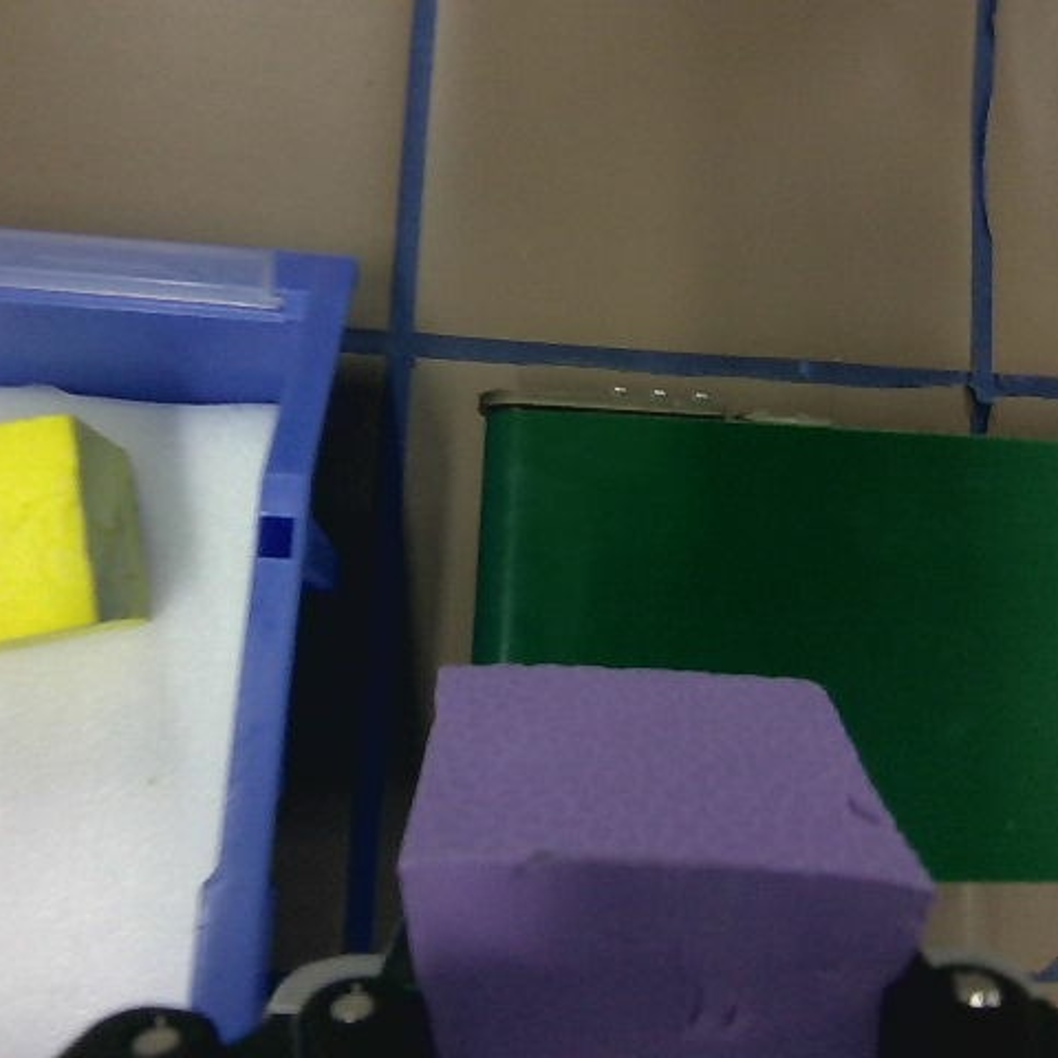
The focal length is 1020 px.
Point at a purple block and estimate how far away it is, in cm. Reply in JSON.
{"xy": [655, 865], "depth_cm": 11.8}
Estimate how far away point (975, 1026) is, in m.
0.11
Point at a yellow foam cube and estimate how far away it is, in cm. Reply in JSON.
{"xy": [3, 538], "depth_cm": 28.5}
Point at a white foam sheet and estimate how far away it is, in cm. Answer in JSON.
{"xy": [31, 792], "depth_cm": 33.4}
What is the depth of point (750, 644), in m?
0.33
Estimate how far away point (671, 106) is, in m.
0.43
